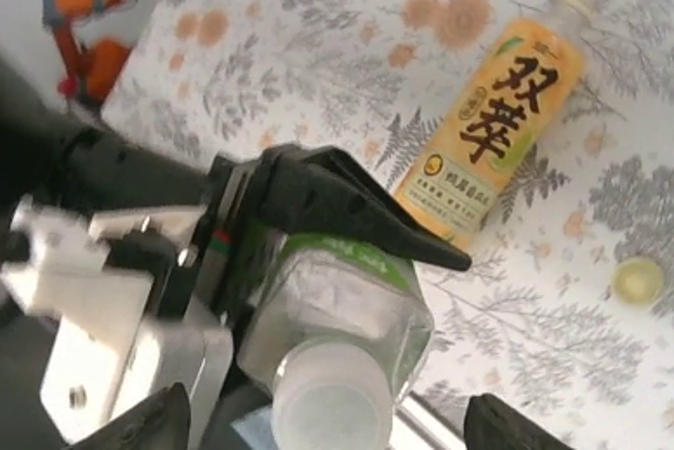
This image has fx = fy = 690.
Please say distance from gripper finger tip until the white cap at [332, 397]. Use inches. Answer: 2.0 in
